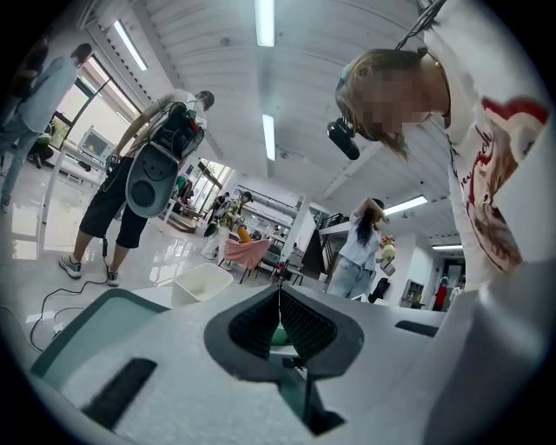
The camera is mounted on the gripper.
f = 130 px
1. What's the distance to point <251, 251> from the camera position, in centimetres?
approx. 219.9 centimetres
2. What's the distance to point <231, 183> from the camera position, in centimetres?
approx. 550.3 centimetres
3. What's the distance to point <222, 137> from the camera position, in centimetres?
approx. 326.5 centimetres
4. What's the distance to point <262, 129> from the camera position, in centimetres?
approx. 252.0 centimetres
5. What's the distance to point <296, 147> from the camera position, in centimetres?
approx. 267.5 centimetres
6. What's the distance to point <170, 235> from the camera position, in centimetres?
approx. 257.4 centimetres
